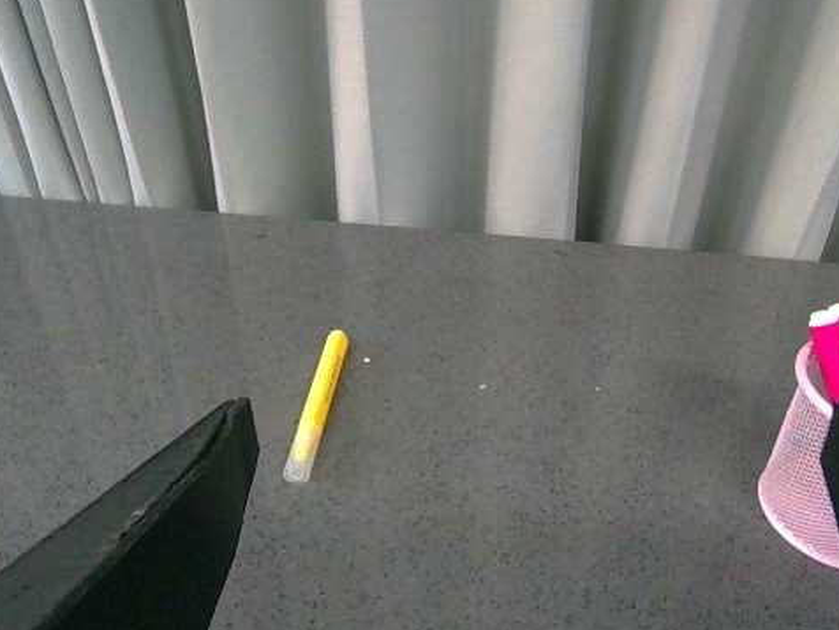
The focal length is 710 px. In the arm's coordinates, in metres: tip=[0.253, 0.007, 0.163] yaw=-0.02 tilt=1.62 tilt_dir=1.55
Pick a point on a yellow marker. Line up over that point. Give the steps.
Yellow marker: at (314, 403)
Going straight down, the gripper lands: below the picture
Offset right in the picture ≈ -0.102 m
Offset up in the picture ≈ 0.284 m
Picture right, in the arm's axes = (cos(yaw), sin(yaw)) = (cos(-0.02), sin(-0.02)) = (1.000, -0.020)
Picture up, in the arm's axes = (-sin(yaw), cos(yaw)) = (0.020, 1.000)
Move = offset right × picture right + offset up × picture up = -0.102 × (1.000, -0.020) + 0.284 × (0.020, 1.000) = (-0.096, 0.286) m
Target = tip + move = (0.253, 0.007) + (-0.096, 0.286) = (0.157, 0.293) m
Distance to move = √((-0.096)² + 0.286²) = 0.302 m
Already lined up (within 0.02 m)? 0.302 ≥ 0.02, so no
